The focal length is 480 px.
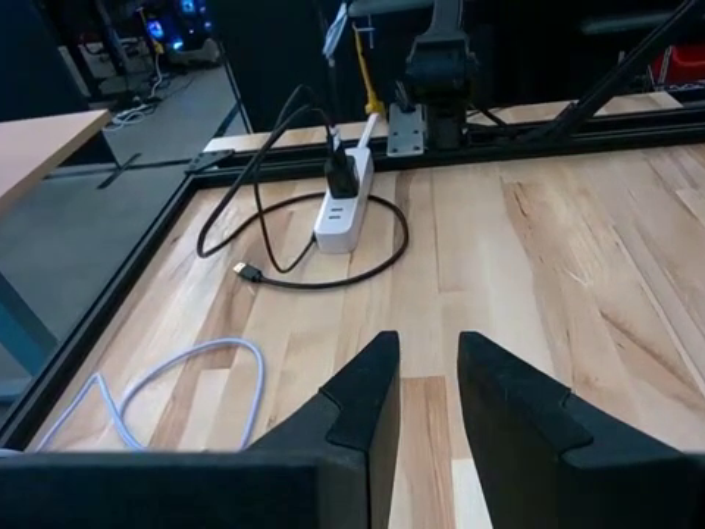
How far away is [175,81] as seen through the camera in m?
4.299

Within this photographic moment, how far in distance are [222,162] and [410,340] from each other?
45.0 centimetres

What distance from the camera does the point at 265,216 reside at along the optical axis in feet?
2.025

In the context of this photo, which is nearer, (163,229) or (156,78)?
(163,229)

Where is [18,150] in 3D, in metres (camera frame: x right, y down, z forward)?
(-0.758, -0.259, 1.131)

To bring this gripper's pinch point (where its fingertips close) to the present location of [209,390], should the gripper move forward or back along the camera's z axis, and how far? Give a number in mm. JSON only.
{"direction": "forward", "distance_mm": 301}

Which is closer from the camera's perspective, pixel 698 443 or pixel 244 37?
pixel 698 443

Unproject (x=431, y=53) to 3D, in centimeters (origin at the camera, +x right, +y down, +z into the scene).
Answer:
(9.6, -25.6, 57.3)

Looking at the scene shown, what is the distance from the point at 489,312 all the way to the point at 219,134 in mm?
3065

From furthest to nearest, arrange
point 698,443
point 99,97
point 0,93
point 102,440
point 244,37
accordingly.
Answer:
point 99,97 > point 0,93 > point 244,37 > point 102,440 > point 698,443

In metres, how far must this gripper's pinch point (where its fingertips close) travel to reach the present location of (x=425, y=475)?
0.244

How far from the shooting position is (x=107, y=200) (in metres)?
2.666

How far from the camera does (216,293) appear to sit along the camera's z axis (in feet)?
1.676

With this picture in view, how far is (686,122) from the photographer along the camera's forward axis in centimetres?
60.8

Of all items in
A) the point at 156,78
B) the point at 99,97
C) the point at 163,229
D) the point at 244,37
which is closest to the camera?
the point at 163,229

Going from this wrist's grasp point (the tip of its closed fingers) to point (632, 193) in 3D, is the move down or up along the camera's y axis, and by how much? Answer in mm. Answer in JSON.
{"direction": "up", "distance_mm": 103}

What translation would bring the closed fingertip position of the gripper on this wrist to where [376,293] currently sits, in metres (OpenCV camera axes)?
(0.007, 0.008, 0.362)

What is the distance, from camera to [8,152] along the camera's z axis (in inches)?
44.54

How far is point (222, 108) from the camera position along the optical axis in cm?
357.3

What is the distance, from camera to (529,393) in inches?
2.84

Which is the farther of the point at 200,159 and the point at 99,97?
the point at 99,97

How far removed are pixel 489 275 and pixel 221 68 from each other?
4.567m

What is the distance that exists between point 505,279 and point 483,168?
0.228m

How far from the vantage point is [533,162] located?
61.7cm

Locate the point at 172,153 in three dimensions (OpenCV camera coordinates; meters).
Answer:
(-1.118, -0.692, 3.055)

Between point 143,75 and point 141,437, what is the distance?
178.18 inches

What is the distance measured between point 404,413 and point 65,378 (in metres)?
0.308
